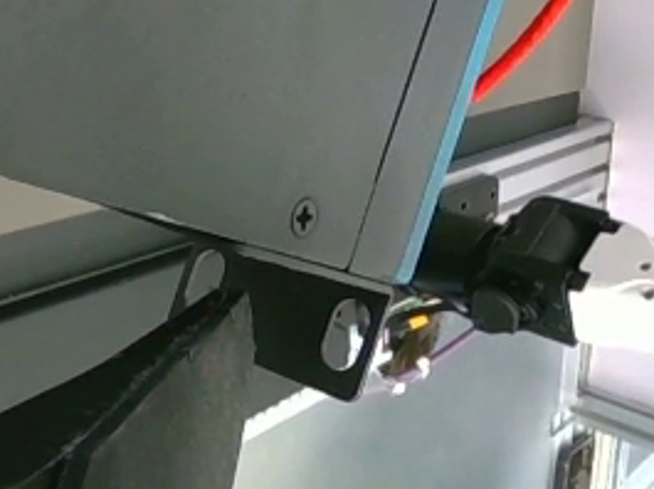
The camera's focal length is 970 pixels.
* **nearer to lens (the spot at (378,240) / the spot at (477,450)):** the spot at (378,240)
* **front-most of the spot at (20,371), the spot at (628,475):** the spot at (20,371)
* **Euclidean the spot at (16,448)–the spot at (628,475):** 118.5 cm
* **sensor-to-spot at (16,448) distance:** 9.0 cm
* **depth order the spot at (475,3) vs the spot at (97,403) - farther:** the spot at (475,3)
